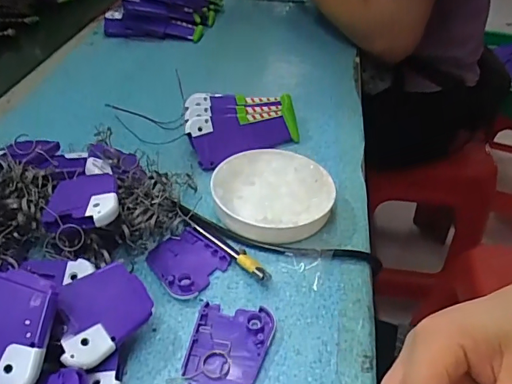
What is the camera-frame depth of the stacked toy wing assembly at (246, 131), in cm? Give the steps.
Edges: (184, 131), (299, 131)
Real span across the view ~ 12.5 cm
Span in pixels = 299 - 184 = 115 px
Focal length ~ 450 px
Distance from the camera = focal length * real span / span in pixels = 450 * 12.5 / 115 = 48.9 cm
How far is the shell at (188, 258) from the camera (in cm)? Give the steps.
Edges: (168, 292), (221, 249)
Real span across the view ~ 5.4 cm
Span in pixels = sqrt((221 - 168)**2 + (292 - 249)**2) = 68 px
Distance from the camera = focal length * real span / span in pixels = 450 * 5.4 / 68 = 35.7 cm
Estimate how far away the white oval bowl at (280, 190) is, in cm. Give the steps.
Edges: (211, 196), (336, 196)
Real span across the view ~ 11.2 cm
Span in pixels = 336 - 211 = 125 px
Distance from the camera = focal length * real span / span in pixels = 450 * 11.2 / 125 = 40.3 cm
